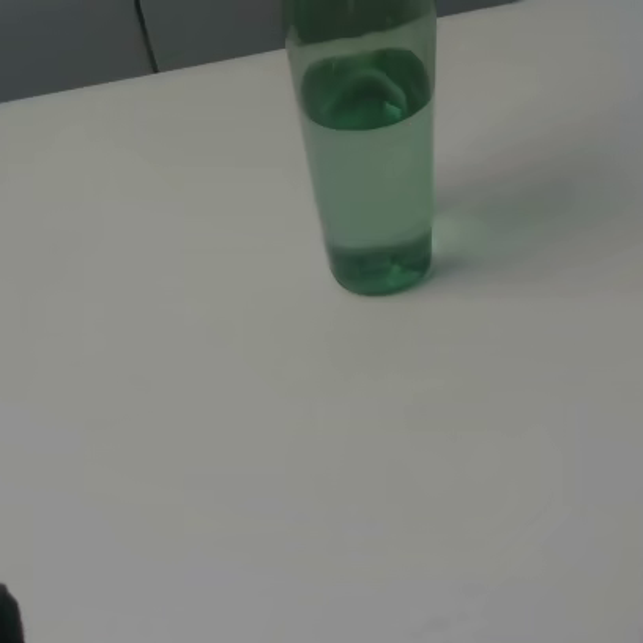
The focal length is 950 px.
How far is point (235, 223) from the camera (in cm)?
53.3
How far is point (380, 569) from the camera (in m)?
0.39
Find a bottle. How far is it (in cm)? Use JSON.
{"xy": [360, 54], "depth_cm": 36.9}
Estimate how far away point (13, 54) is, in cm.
69.8
